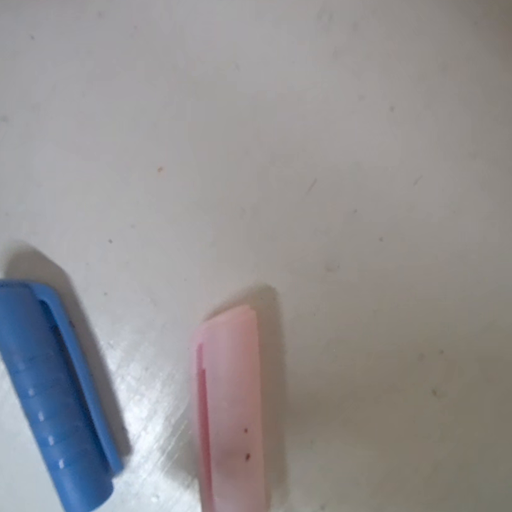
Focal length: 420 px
If the photo were rotated 180 degrees, which side would the blue cap at 22,305 end up on, left or right?
=> Right
If a marble started at the blue cap at 22,305 and rolled straight toward the left edge of the photo, would it cross the photo's centre line?
=> No
